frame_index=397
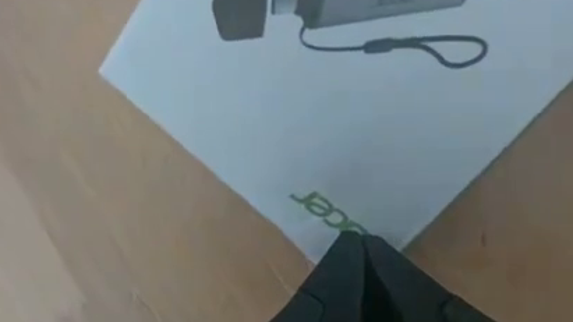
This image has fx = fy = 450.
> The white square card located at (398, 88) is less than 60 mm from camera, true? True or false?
false
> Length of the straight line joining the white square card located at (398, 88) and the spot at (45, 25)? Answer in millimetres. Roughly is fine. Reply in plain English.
It comes to 92 mm.
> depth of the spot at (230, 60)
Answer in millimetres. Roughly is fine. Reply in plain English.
Depth: 97 mm.
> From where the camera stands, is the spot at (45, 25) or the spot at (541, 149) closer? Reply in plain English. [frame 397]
The spot at (541, 149) is nearer the lens.
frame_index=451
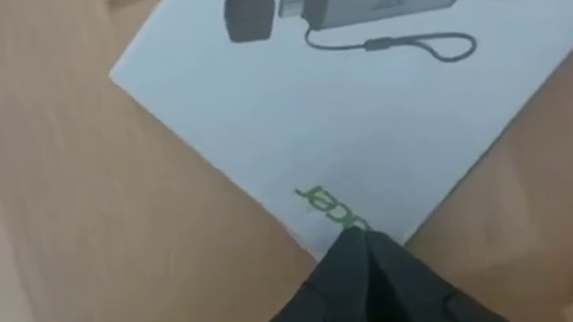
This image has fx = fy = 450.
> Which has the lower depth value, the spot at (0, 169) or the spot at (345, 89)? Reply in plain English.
Going with the spot at (345, 89).
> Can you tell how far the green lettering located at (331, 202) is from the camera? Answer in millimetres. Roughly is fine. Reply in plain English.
Somewhere near 105 mm.
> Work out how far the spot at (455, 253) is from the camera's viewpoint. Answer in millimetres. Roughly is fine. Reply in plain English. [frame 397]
I'd estimate 105 mm.
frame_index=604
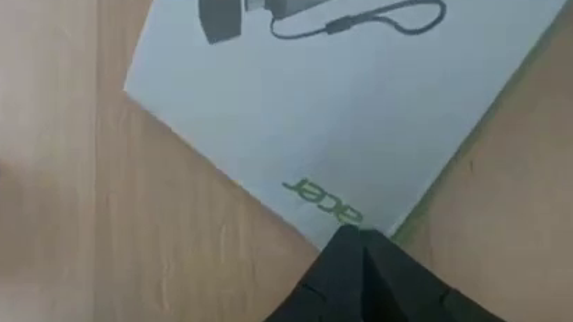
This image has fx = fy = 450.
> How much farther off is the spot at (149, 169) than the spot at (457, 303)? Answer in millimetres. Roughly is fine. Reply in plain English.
Depth difference is 54 mm.
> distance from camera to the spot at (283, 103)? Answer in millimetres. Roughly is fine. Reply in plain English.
108 mm or so.
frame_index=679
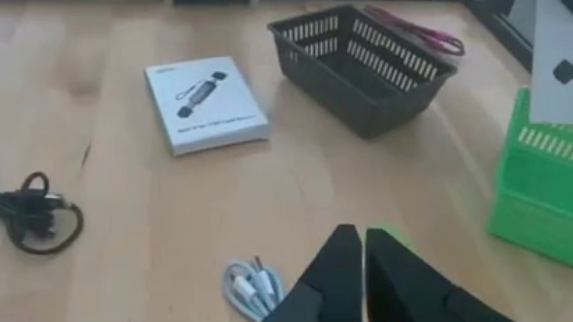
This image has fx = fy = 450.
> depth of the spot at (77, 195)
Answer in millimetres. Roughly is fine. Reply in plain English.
That's 348 mm.
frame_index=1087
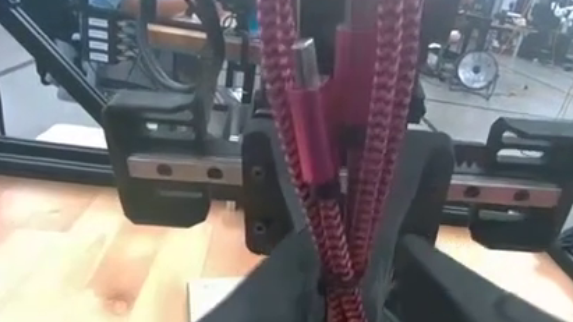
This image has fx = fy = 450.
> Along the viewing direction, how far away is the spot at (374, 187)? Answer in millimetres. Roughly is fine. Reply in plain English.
Approximately 94 mm.
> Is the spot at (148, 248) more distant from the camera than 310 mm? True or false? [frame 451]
false
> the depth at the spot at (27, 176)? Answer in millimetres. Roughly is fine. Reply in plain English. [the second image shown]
Maybe 138 mm.
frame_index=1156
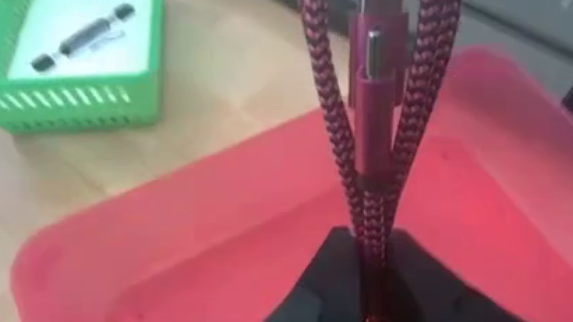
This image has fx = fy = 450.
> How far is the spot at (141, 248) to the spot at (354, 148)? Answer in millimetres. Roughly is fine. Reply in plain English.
The distance is about 180 mm.
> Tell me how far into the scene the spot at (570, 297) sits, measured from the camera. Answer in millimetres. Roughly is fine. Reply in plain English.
Looks like 241 mm.
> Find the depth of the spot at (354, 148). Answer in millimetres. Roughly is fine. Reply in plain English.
Its depth is about 86 mm.
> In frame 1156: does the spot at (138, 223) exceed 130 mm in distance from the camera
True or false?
true
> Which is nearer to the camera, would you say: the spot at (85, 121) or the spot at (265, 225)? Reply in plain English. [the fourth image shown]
I'd say the spot at (265, 225).
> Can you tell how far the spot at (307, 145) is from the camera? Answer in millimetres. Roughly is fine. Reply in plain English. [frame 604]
Roughly 107 mm.
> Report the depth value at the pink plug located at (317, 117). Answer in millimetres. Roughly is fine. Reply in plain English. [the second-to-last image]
Close to 87 mm.
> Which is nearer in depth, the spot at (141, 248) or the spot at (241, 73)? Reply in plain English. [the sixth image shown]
The spot at (141, 248), I think.
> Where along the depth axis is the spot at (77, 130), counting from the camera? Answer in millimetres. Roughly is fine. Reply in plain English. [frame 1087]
The depth is 701 mm.
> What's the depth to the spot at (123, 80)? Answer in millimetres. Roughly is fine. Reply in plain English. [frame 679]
459 mm.
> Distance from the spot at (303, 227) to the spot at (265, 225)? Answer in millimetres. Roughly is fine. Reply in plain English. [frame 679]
Roughly 28 mm.
